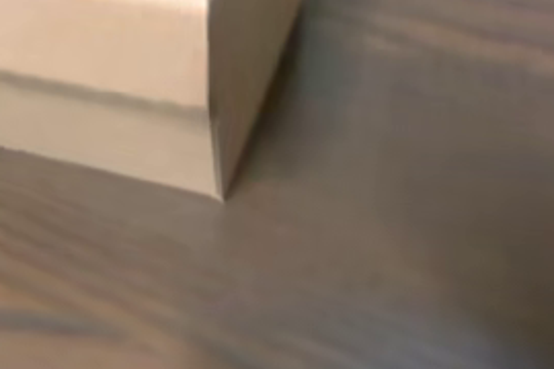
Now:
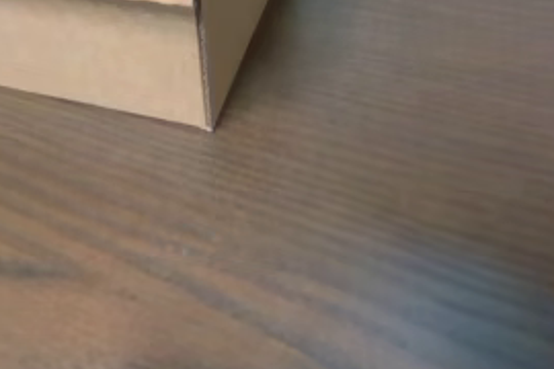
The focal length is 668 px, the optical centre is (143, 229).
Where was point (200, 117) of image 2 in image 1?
[212, 191]
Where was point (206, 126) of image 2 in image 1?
[218, 196]
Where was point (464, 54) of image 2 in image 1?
[447, 130]
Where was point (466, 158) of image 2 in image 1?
[447, 228]
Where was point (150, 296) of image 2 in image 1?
[170, 351]
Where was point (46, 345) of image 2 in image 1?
out of view
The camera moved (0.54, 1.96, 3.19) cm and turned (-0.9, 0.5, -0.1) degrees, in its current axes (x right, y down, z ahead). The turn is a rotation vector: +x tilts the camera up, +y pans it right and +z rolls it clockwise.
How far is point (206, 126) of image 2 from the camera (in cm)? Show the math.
In image 1: (218, 196)
Lens distortion: small
With the camera's turn undone = (218, 196) rotated by (0.9, -0.5, 0.1) degrees = (212, 186)
Disparity in y = 186 - 126 = 60 px
Pixels from centre = 186 - 229 = -43 px
Depth = (focal length * move down - pixels from centre * move ahead) / disparity = (668 * 1.96 - (-43) * 3.19) / 60 = (1309.28 - (-137.17)) / 60 = 1446.45 / 60 = 24.1 cm
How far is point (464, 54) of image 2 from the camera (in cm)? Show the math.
In image 1: (447, 130)
Lens distortion: small
With the camera's turn undone = (447, 130) rotated by (0.9, -0.5, 0.1) degrees = (441, 120)
Disparity in y = 120 - 54 = 66 px
Pixels from centre = 120 - 229 = -109 px
Depth = (focal length * move down - pixels from centre * move ahead) / disparity = (668 * 1.96 - (-109) * 3.19) / 66 = (1309.28 - (-347.71)) / 66 = 1656.99 / 66 = 25.1 cm
